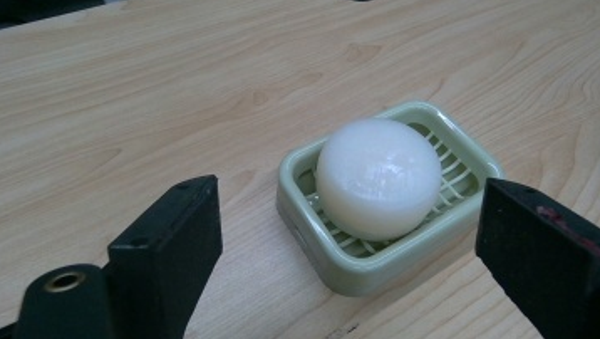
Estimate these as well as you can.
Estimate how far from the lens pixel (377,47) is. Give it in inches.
13 inches
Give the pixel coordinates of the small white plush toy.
I don't see any small white plush toy in this image.
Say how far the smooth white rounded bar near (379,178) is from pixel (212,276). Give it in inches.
4 inches
